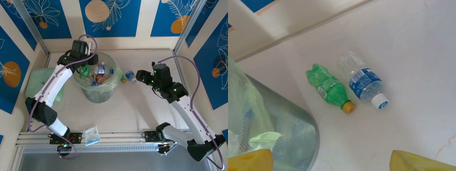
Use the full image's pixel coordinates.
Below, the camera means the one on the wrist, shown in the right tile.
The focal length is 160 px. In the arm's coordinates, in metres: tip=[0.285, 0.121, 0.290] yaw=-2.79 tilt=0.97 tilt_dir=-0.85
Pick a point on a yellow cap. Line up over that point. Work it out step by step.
Yellow cap: at (348, 107)
Spot straight below the gripper: (395, 167)
Offset right in the image ≈ -0.082 m
Offset up in the image ≈ 0.130 m
Image right, in the arm's axes = (cos(yaw), sin(yaw)) = (cos(-2.79), sin(-2.79)) = (-0.939, -0.344)
Image up, in the arm's axes = (-sin(yaw), cos(yaw)) = (0.344, -0.939)
Move = offset right · image right + offset up · image up = -0.082 · (-0.939, -0.344) + 0.130 · (0.344, -0.939) = (0.122, -0.094) m
New position = tip + move = (0.285, 0.121) + (0.122, -0.094) = (0.407, 0.027) m
Length of the move = √(0.122² + (-0.094)²) = 0.154 m
Lined up already (within 0.02 m)? 0.154 ≥ 0.02, so no
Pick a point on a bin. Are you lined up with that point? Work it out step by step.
Bin: at (289, 137)
Spot straight below the gripper: (395, 167)
Offset right in the image ≈ -0.171 m
Offset up in the image ≈ 0.051 m
Image right, in the arm's axes = (cos(yaw), sin(yaw)) = (cos(-2.79), sin(-2.79)) = (-0.939, -0.344)
Image up, in the arm's axes = (-sin(yaw), cos(yaw)) = (0.344, -0.939)
Move = offset right · image right + offset up · image up = -0.171 · (-0.939, -0.344) + 0.051 · (0.344, -0.939) = (0.178, 0.011) m
New position = tip + move = (0.285, 0.121) + (0.178, 0.011) = (0.463, 0.132) m
Length of the move = √(0.178² + 0.011²) = 0.178 m
Lined up (within 0.02 m)? 0.178 ≥ 0.02, so no
